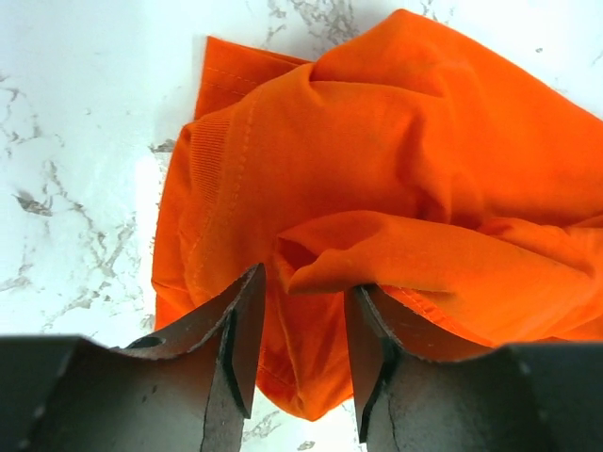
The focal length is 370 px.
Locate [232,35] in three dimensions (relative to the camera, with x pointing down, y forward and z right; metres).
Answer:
(-0.085, 0.161, -0.033)

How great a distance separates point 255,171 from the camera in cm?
14.0

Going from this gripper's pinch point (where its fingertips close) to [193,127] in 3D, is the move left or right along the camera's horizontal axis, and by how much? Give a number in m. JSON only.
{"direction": "left", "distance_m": 0.044}

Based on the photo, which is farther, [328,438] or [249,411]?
[328,438]

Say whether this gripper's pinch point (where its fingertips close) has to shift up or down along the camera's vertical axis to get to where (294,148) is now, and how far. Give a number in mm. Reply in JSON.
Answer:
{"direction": "up", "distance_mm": 49}

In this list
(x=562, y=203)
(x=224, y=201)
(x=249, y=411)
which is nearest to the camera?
(x=249, y=411)

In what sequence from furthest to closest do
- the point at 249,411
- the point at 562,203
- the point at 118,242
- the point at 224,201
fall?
the point at 562,203 → the point at 118,242 → the point at 224,201 → the point at 249,411

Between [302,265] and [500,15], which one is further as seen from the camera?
[500,15]

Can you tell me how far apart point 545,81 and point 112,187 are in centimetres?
22.9

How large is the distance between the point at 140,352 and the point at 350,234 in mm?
90

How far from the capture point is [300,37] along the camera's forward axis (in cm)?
16.7

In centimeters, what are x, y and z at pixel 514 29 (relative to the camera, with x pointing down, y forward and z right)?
(-10.3, 18.9, 10.8)

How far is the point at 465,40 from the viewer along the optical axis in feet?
0.531

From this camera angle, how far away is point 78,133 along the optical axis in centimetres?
15.6

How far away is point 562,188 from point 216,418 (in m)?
0.213

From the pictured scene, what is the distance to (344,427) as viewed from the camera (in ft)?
0.722

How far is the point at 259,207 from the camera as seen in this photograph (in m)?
0.144

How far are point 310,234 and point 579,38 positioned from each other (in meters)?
0.190

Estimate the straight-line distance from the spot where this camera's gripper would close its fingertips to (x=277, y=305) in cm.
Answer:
1.8

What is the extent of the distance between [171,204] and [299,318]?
0.243 feet

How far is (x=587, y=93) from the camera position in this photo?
20.7 cm

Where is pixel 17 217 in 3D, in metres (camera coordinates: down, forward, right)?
(-0.004, 0.158, -0.125)

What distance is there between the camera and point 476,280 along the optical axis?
0.140 m

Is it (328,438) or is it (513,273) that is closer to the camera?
(513,273)

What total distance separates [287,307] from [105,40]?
0.134 meters

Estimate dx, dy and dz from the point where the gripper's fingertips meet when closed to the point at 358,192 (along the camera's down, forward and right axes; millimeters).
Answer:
(-33, 0, 23)

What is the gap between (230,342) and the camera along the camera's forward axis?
0.084 m
